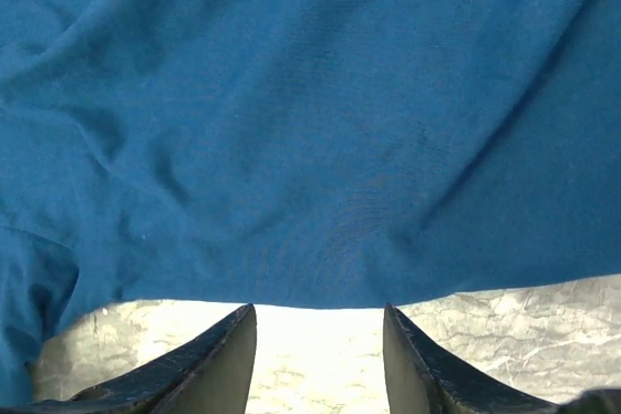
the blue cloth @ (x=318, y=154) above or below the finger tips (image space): Above.
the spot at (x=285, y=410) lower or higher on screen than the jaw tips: Lower.
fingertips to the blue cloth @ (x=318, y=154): 0.104 metres.
